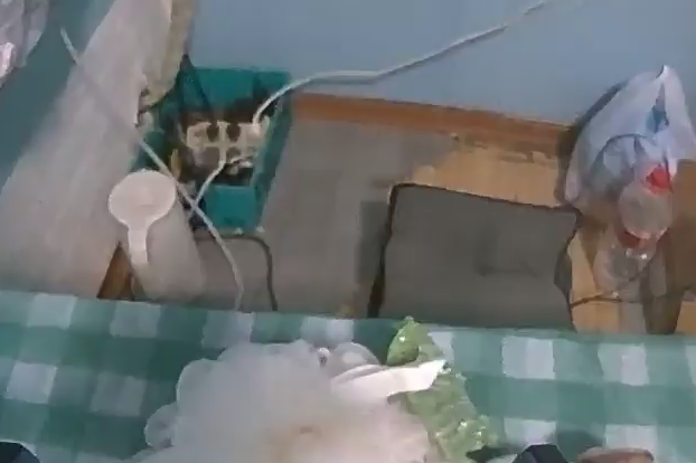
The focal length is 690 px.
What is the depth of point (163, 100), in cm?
140.9
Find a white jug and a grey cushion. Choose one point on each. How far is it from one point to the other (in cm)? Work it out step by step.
White jug: at (148, 209), depth ≈ 113.9 cm
Grey cushion: at (464, 260), depth ≈ 101.2 cm
Gap across the image ≈ 50.5 cm
Depth gap = 113.9 − 101.2 = 12.7 cm
Straight-line distance = √(gap across the image² + depth gap²) = √(50.5² + 12.7²) = 52.1 cm
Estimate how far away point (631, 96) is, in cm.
115.5
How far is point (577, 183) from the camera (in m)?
1.282
